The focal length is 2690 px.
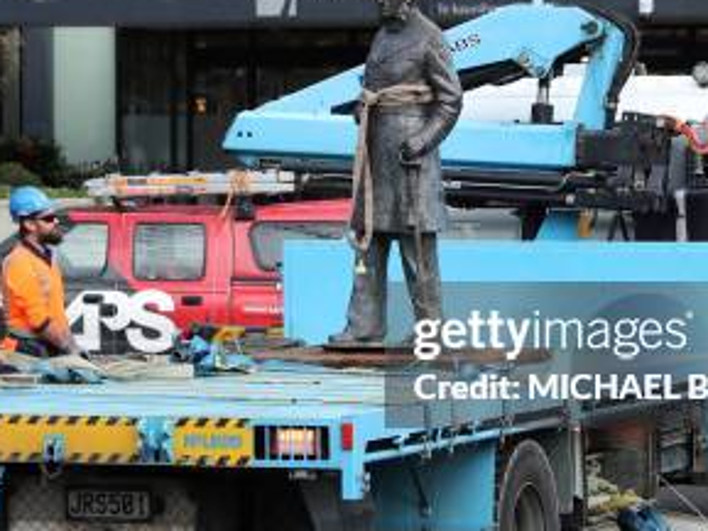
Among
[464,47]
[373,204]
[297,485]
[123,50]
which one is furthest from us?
[123,50]

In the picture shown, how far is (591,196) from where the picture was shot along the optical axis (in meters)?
13.4

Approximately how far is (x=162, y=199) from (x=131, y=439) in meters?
9.44

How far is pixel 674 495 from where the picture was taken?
1430 centimetres

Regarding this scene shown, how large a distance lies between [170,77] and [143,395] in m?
40.4

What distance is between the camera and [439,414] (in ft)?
32.4

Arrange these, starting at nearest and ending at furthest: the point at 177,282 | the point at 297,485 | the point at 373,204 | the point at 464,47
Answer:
the point at 297,485, the point at 373,204, the point at 464,47, the point at 177,282

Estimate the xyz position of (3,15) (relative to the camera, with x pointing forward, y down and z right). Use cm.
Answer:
(4427, -413, -579)

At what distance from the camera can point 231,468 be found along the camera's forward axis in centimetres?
946

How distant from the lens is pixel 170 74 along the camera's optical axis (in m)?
50.2

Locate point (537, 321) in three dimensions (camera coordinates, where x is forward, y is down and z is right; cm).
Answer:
(1157, 24, 79)

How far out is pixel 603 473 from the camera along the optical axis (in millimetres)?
12123

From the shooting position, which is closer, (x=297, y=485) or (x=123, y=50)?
(x=297, y=485)

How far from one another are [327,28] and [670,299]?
3618 cm

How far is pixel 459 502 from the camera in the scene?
10264 millimetres

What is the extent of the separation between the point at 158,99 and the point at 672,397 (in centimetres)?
3863

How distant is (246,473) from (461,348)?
1746 millimetres

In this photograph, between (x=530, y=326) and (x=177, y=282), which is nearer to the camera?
(x=530, y=326)

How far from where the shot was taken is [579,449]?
1144 cm

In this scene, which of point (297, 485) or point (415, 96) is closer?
point (297, 485)

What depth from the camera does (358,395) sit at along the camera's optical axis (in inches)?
398

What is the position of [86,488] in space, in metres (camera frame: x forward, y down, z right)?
(9.83, 0.81, -0.97)

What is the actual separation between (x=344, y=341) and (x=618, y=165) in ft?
7.50
